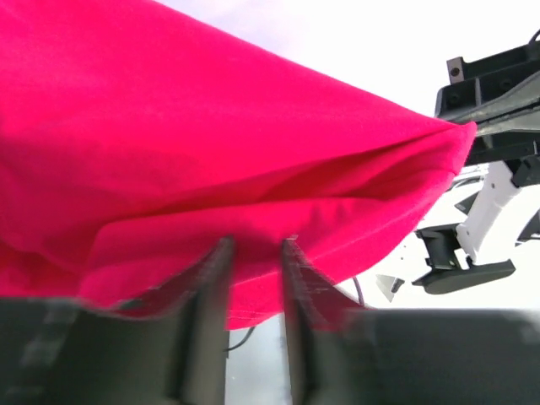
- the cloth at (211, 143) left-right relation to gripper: left
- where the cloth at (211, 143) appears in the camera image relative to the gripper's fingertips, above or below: above
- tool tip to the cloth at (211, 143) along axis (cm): 3.6
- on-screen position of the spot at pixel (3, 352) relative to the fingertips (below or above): below
